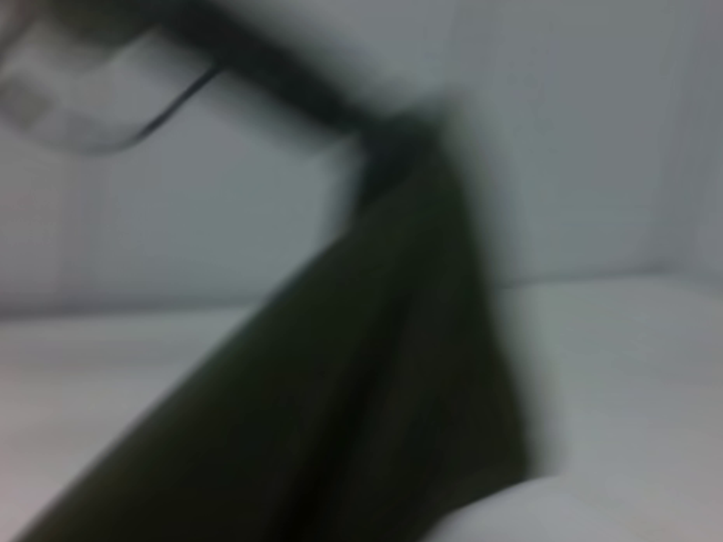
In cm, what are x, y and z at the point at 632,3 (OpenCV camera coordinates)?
(28.3, -28.0, 99.0)

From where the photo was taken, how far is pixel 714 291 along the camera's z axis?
3.735 feet

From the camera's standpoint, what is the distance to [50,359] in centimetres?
72.2

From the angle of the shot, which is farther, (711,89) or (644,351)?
(711,89)

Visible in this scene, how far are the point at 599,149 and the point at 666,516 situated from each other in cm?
57.1

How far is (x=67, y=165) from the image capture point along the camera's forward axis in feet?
2.551

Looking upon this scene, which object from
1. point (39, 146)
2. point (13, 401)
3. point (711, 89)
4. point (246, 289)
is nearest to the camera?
point (13, 401)

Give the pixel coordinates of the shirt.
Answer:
[328, 435]

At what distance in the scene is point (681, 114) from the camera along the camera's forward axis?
1.085 m

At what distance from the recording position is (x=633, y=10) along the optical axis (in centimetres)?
99.4

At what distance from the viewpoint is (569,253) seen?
1.088 metres

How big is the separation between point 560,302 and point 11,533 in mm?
677

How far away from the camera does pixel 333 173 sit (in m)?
0.896

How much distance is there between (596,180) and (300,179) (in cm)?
37.0

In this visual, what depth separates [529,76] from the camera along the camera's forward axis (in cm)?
96.4

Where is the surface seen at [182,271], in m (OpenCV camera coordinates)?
(-0.163, 0.000, 0.860)

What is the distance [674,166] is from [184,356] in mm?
652

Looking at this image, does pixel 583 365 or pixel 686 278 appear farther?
pixel 686 278
